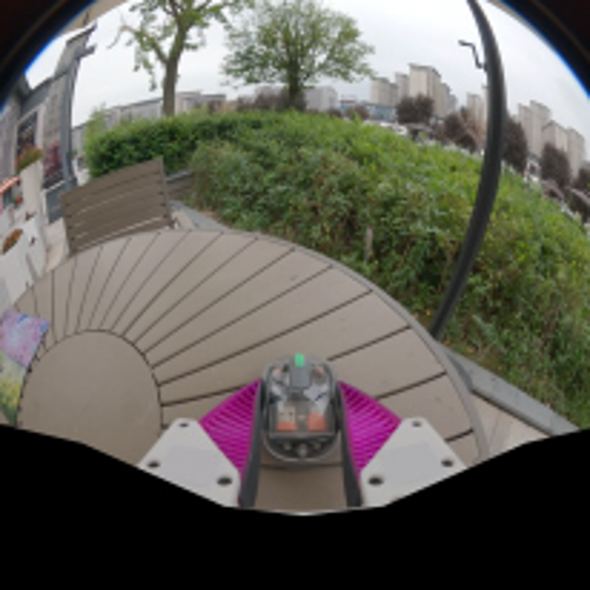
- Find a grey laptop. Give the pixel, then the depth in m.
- Not in the image.
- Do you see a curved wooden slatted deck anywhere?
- Yes.
